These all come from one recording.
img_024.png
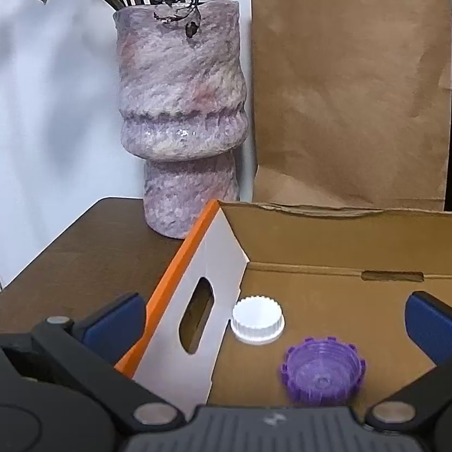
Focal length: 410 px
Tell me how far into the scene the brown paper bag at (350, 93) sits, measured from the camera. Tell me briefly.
The depth is 37.9cm.

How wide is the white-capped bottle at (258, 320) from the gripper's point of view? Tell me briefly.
Looks like 4.1cm.

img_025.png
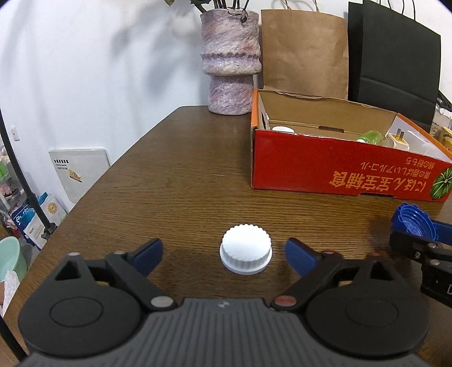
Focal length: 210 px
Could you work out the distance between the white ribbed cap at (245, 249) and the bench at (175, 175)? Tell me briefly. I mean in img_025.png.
14.7cm or so.

